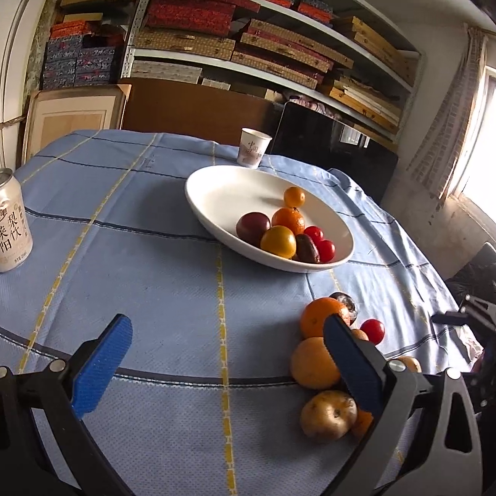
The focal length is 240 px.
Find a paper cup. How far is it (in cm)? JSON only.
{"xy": [254, 142], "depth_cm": 48.2}
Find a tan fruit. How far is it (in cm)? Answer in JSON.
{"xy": [314, 369], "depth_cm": 15.0}
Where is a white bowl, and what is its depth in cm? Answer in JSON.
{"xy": [221, 193], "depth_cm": 36.4}
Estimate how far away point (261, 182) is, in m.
0.419
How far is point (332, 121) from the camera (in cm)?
114.4
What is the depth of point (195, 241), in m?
0.273
